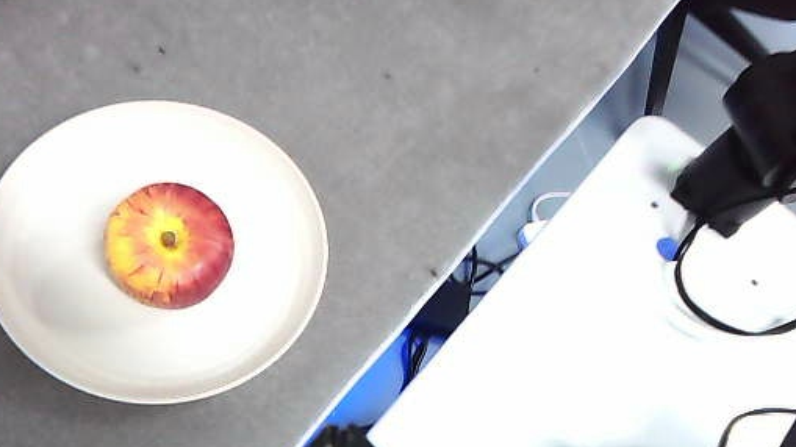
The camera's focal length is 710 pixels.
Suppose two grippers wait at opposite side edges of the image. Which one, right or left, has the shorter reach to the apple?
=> left
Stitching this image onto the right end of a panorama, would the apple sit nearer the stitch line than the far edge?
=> yes
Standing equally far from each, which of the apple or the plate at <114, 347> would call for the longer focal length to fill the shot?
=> the apple
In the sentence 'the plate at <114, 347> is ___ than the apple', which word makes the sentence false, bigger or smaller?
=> smaller
